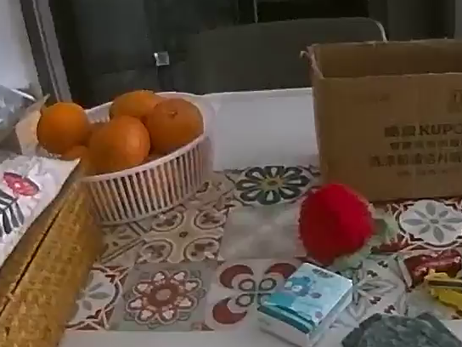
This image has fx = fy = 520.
If the red plush ball rested centered on top of the open cardboard box seen at (419, 117), would it hide the open cardboard box seen at (419, 117) from a camera looking straight down?
=> no
Does the tissue pack fall inside the right half of the frame?
=> yes
Held at the same distance in front of a wrist camera, which would block more of the view, the open cardboard box seen at (419, 117) or the red plush ball?
=> the open cardboard box
